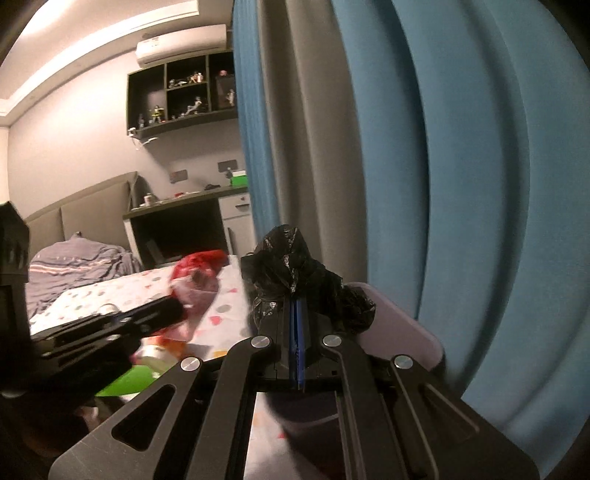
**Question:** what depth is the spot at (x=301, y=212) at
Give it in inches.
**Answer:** 20.7

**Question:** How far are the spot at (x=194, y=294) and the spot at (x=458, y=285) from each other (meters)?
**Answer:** 0.266

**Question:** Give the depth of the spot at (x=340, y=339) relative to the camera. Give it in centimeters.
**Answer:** 8.2

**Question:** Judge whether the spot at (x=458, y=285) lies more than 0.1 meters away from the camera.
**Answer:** Yes.

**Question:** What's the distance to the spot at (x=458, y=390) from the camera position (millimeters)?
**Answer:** 189

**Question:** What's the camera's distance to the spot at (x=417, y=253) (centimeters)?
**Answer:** 27.4

